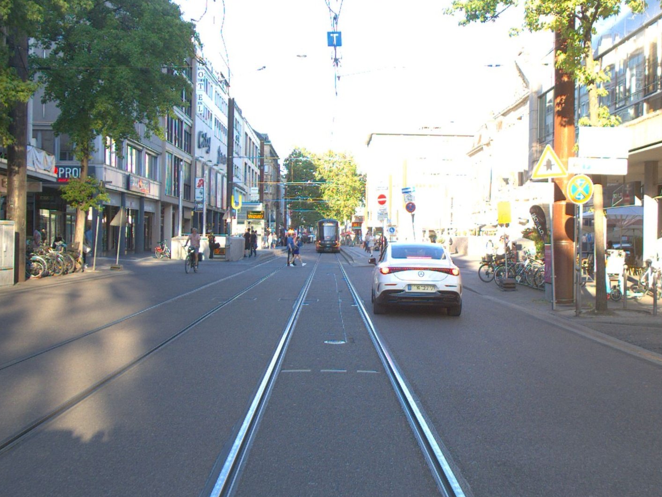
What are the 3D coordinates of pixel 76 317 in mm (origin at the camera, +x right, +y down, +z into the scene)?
(-4774, 1221, 14359)

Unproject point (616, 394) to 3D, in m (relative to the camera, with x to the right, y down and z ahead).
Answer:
(2.94, 1.43, 7.73)

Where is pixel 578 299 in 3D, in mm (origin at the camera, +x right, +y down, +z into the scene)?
(6265, 1239, 19006)

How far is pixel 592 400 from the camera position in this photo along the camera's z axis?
738 centimetres

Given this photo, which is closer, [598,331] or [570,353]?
[570,353]

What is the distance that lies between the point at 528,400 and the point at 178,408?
10.9 feet

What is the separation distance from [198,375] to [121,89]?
60.2ft

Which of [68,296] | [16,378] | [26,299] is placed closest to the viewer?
[16,378]

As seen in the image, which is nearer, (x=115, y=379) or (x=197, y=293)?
(x=115, y=379)

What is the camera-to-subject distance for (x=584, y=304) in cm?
1833

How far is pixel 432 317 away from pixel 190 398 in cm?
862

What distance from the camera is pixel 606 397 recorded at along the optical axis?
300 inches

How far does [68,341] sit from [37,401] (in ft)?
13.5

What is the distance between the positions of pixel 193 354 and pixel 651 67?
62.0ft

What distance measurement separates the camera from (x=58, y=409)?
22.5 ft

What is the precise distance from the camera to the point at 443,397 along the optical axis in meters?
7.45

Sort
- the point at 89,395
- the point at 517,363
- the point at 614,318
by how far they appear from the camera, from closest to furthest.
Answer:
the point at 89,395, the point at 517,363, the point at 614,318

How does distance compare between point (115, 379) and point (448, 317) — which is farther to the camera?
point (448, 317)

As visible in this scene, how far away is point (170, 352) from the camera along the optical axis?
1024cm

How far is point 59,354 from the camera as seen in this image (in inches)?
398

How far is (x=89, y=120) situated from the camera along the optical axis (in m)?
26.4

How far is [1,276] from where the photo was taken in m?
19.3

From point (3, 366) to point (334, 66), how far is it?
13.0 metres
